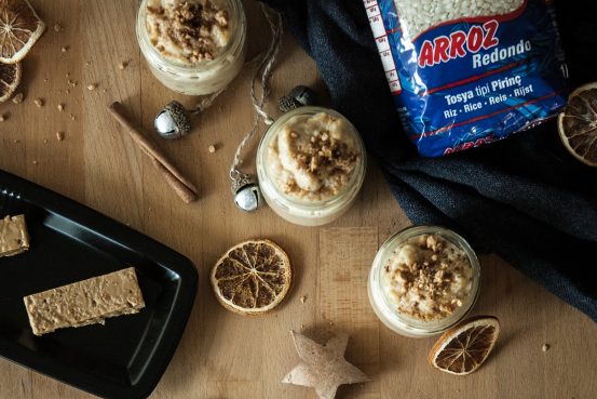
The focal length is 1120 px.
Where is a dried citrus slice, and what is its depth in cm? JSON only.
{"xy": [252, 277], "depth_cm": 78.2}
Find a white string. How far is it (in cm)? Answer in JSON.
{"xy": [265, 85], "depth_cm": 78.9}
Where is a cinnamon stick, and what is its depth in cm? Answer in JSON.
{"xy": [155, 155], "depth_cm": 78.5}
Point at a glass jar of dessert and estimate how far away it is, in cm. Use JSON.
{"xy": [192, 31], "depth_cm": 72.8}
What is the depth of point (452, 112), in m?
0.716
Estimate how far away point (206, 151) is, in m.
0.796
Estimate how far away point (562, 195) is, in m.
0.746
